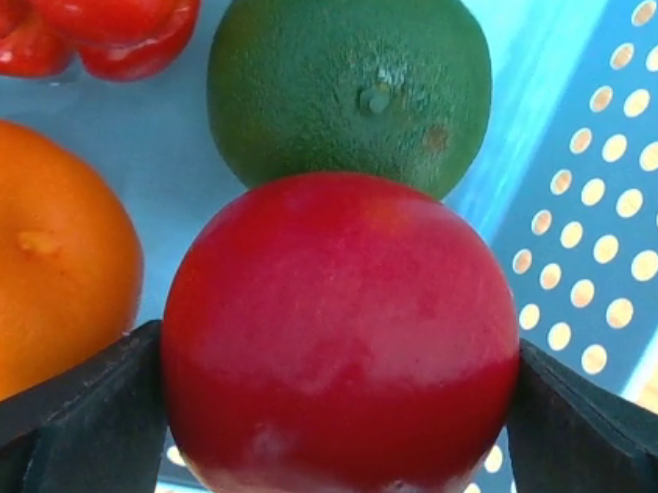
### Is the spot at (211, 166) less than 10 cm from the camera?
no

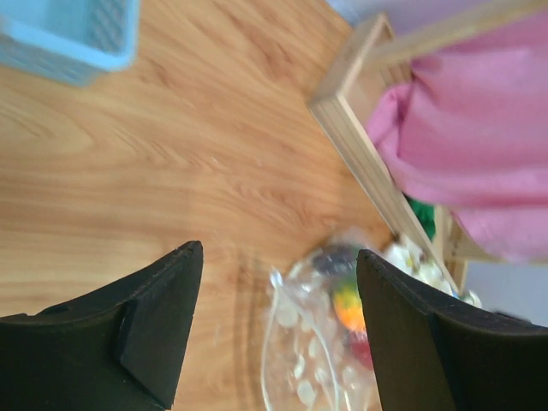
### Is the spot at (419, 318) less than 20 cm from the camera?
yes

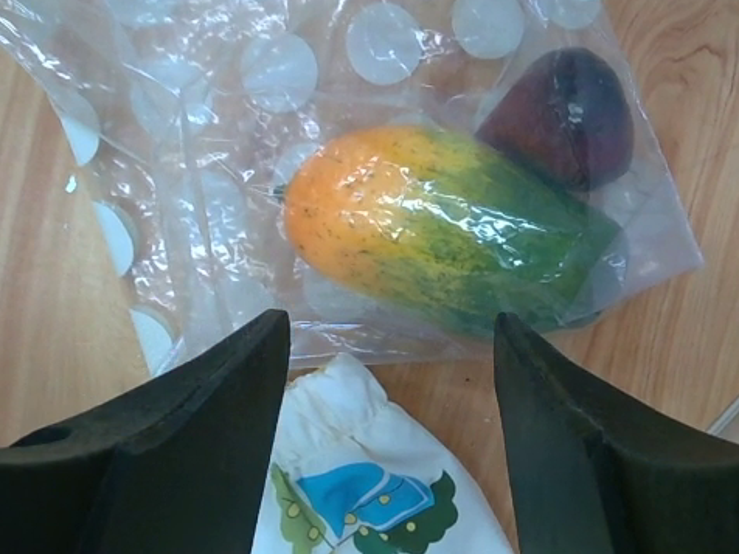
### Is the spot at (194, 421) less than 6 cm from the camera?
no

